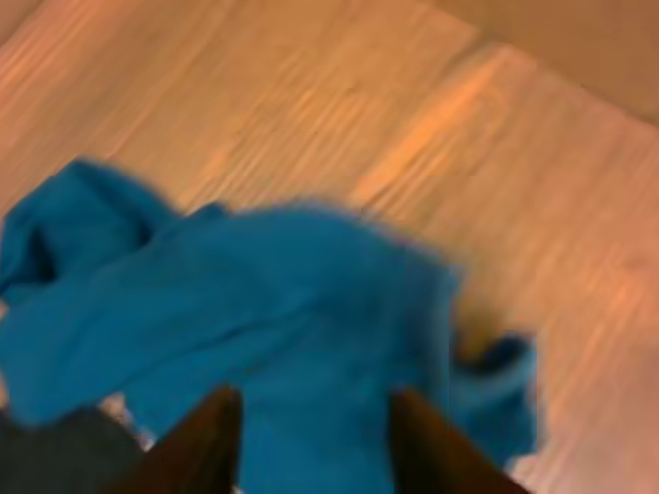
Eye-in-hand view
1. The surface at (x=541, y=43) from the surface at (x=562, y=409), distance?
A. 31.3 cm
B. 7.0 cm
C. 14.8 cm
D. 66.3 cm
A
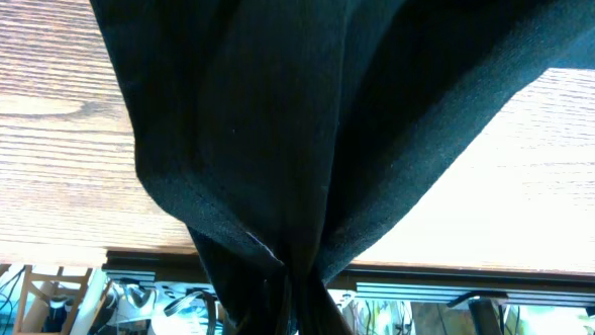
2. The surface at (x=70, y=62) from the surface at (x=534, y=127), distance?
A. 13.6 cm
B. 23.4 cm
B
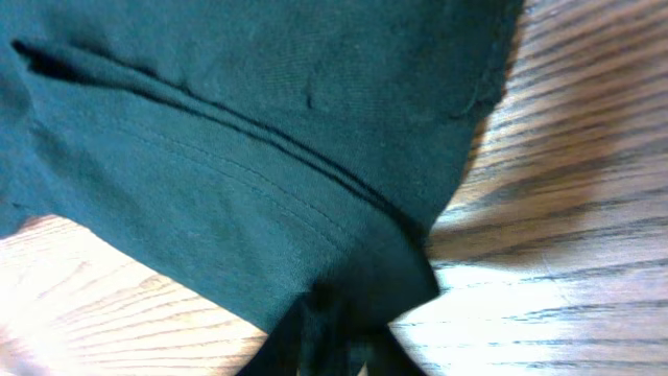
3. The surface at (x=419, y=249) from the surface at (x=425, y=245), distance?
0.3 cm.
